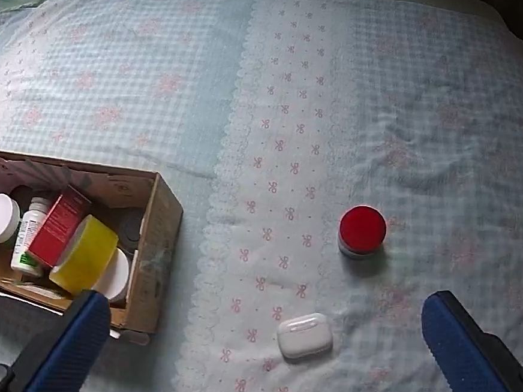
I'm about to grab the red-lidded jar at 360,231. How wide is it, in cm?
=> The span of the red-lidded jar at 360,231 from edge to edge is 5cm.
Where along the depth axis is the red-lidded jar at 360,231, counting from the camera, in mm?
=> The red-lidded jar at 360,231 appears at a camera distance of 365mm.
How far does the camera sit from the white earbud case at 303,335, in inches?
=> In camera coordinates, the white earbud case at 303,335 has a depth of 14in.
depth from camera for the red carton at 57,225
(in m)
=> Relative to the camera, the red carton at 57,225 sits at a depth of 0.38m.
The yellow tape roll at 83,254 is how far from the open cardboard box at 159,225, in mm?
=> In the real scene, the open cardboard box at 159,225 and the yellow tape roll at 83,254 are separated by 86mm, point to point.
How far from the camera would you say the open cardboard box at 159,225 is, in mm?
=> In this image, the depth of the open cardboard box at 159,225 is roughly 359mm.
